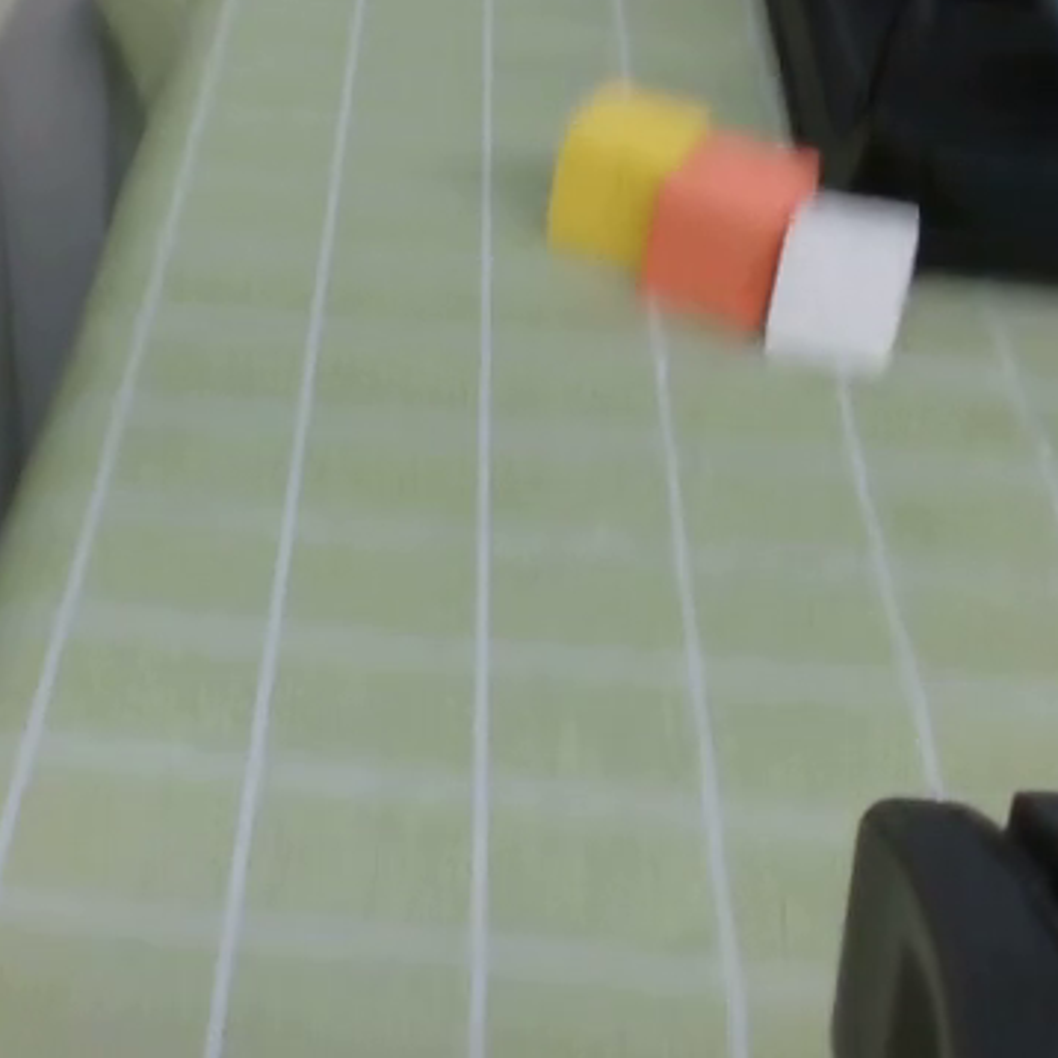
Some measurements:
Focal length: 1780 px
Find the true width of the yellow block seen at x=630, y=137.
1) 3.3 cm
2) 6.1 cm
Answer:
1
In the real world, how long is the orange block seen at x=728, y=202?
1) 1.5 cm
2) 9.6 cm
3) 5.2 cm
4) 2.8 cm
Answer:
3
